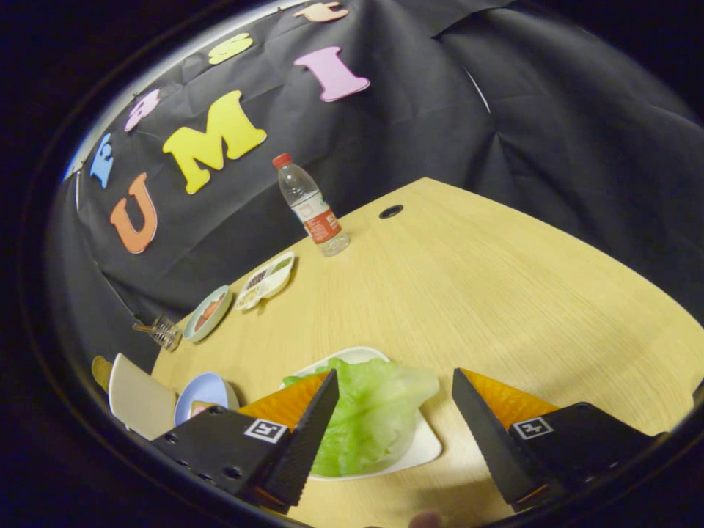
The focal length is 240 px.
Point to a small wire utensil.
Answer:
(161, 331)

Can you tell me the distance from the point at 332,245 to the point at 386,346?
0.909 feet

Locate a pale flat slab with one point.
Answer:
(139, 404)

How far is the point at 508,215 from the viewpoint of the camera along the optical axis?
0.282 meters

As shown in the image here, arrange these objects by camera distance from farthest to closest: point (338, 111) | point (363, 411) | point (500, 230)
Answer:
point (338, 111) → point (500, 230) → point (363, 411)

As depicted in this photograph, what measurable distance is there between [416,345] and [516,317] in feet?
0.313

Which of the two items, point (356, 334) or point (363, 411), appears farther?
point (356, 334)

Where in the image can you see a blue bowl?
[204,393]

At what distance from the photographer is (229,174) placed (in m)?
0.662

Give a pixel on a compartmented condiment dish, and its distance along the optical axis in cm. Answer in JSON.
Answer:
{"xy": [268, 279], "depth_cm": 50.3}

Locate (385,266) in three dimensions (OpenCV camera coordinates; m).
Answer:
(0.047, 0.004, 0.336)

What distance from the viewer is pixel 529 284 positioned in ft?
0.579

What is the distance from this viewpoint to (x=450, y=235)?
315 millimetres

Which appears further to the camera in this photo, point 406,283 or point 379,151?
point 379,151

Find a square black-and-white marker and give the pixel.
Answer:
(265, 430)

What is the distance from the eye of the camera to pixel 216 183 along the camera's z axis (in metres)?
0.670

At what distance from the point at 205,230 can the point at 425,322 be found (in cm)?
83.0

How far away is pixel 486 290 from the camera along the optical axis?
20.3 centimetres

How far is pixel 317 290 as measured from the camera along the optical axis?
0.381 m

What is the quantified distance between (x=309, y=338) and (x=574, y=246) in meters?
0.346

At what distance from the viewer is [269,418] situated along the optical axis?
79mm

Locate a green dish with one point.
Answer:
[207, 314]

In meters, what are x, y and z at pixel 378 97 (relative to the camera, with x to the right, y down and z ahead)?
(0.042, -0.614, 0.573)
